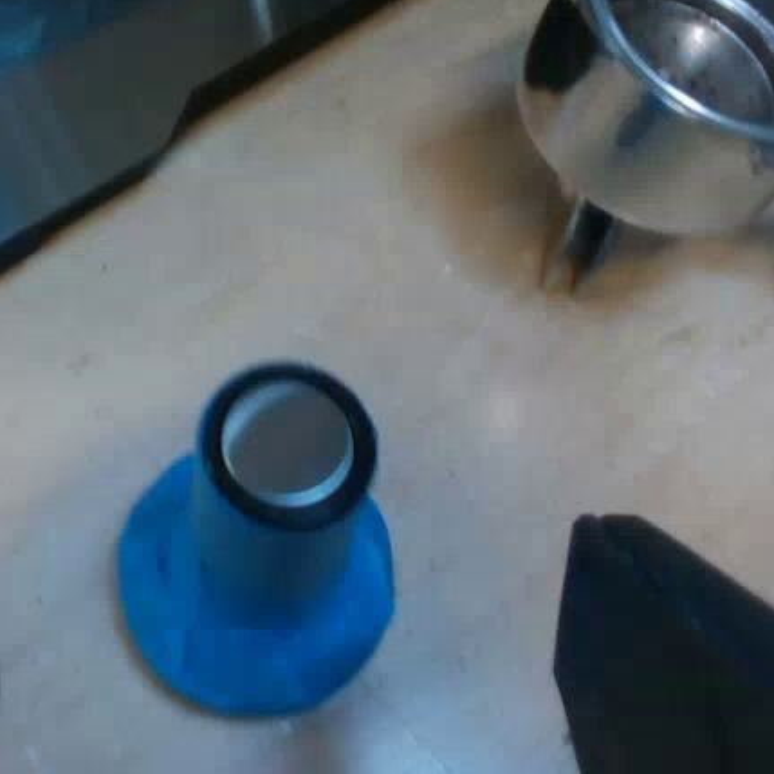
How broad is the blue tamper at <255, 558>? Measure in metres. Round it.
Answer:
0.05 metres
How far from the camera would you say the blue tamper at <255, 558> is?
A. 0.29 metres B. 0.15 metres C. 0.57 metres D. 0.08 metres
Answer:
B
